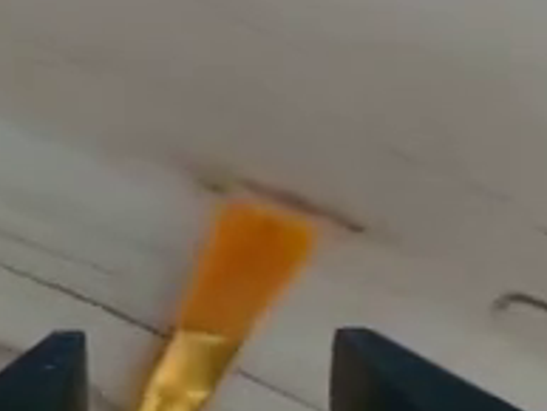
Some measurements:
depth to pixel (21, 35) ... 11.2 cm
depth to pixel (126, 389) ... 12.9 cm
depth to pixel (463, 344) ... 12.4 cm
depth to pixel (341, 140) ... 11.5 cm
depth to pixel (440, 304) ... 12.2 cm
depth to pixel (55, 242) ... 12.2 cm
